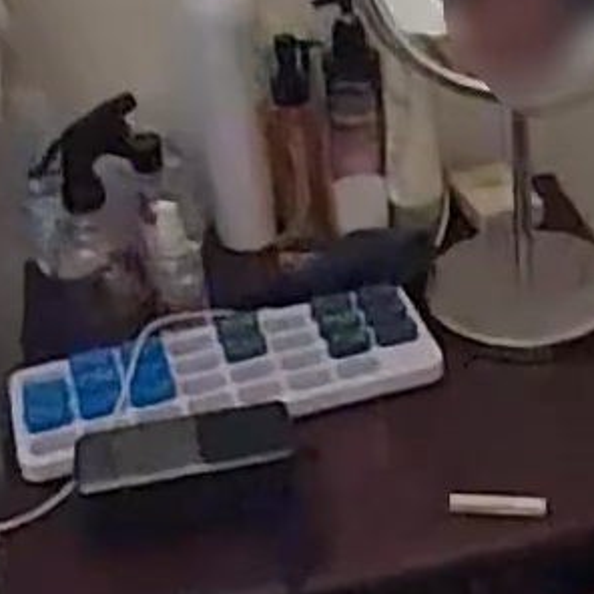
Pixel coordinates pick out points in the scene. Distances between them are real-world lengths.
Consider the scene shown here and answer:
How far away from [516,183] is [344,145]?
5.54 inches

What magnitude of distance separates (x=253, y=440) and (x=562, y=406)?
8.40 inches

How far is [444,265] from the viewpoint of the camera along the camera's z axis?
0.991m

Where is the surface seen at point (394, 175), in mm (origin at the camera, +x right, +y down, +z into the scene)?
(77, -95, 997)

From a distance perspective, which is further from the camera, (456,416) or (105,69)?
(105,69)

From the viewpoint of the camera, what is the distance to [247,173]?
99.9 centimetres

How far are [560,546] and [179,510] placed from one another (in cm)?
23.2

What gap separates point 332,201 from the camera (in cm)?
100.5

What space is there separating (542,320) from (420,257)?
0.106 m

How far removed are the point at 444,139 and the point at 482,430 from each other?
0.270m

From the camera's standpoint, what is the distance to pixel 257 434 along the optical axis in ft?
2.550

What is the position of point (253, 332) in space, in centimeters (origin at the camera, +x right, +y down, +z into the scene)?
(-3.0, 2.5, 91.3)

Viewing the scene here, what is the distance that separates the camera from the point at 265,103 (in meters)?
0.947

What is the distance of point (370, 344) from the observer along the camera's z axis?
884 millimetres

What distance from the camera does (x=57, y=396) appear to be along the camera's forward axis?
34.68 inches

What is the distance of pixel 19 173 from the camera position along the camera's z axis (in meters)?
0.962

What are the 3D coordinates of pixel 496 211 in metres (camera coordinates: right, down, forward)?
(0.160, -0.068, 1.012)

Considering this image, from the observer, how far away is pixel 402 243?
969mm

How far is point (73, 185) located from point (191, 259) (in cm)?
11.4
